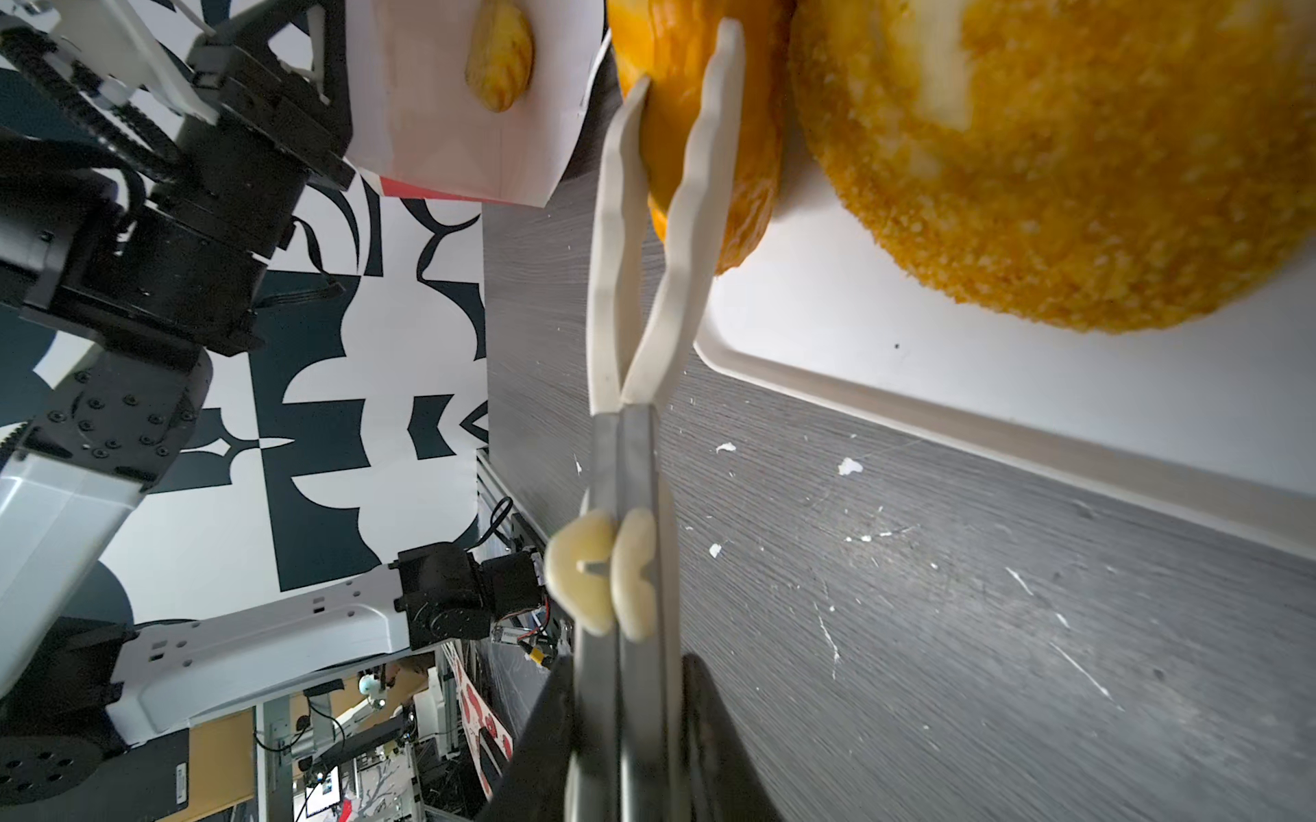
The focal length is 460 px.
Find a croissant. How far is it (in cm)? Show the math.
Position in the image: (497, 61)
Endpoints: (470, 49), (534, 62)
Apparent span = √((534 − 470)² + (62 − 49)²) = 65 px
Actual span ≈ 5.1 cm
Depth = focal length × actual span ÷ apparent span = 460 × 5.1 ÷ 65 = 36.1 cm
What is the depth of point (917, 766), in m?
0.183
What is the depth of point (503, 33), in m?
0.375
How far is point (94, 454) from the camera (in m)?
0.257
